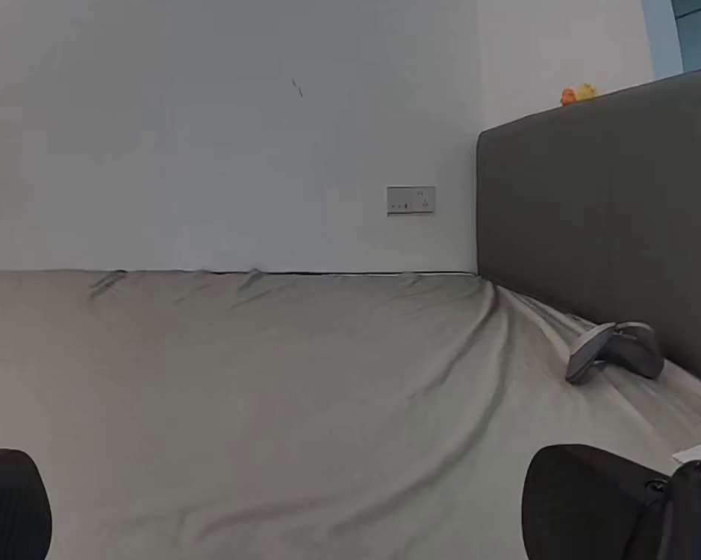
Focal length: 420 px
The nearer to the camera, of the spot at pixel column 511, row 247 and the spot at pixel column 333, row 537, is the spot at pixel column 333, row 537.
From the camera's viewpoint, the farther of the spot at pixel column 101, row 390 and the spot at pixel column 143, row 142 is the spot at pixel column 143, row 142.
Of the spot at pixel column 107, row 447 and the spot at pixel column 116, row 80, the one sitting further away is the spot at pixel column 116, row 80.
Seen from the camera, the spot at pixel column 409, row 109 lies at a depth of 5 feet.
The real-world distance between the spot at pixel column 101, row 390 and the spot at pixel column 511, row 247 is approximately 4 feet.
